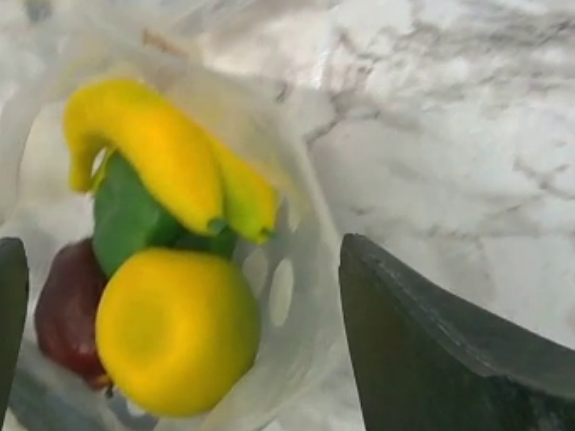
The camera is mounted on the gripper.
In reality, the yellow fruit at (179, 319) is 7.1 centimeters wide.
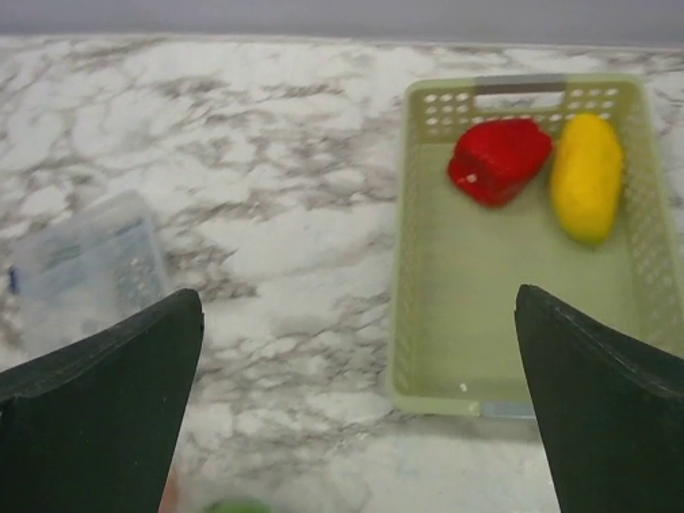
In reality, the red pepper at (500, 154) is 8.9 centimeters wide.
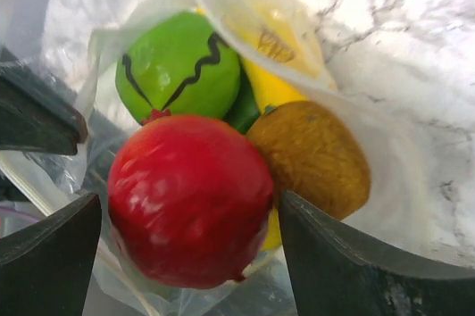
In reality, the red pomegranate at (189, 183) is 6.3 centimeters wide.
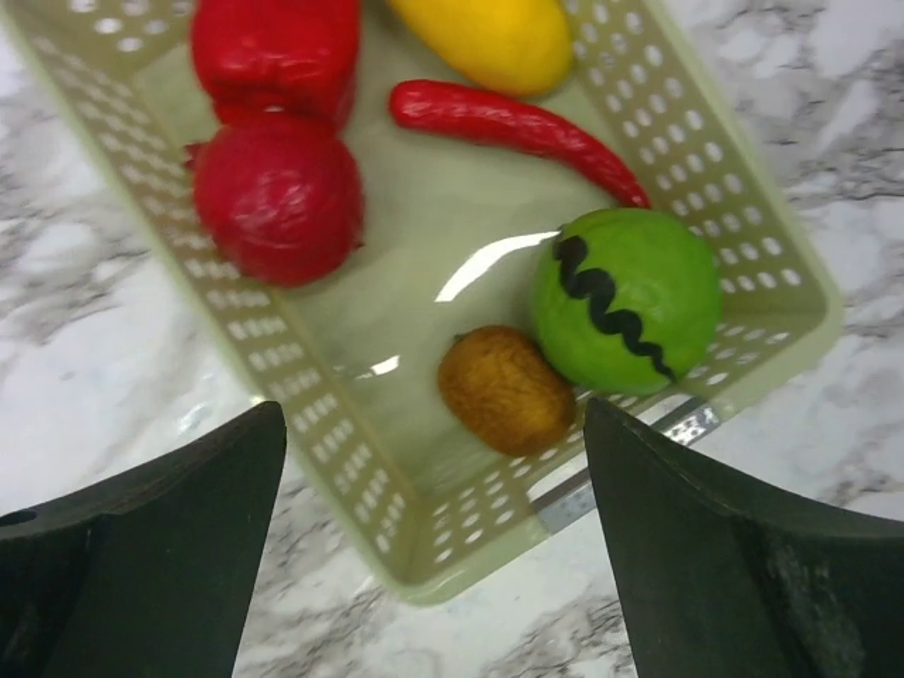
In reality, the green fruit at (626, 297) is 7.5 centimeters wide.
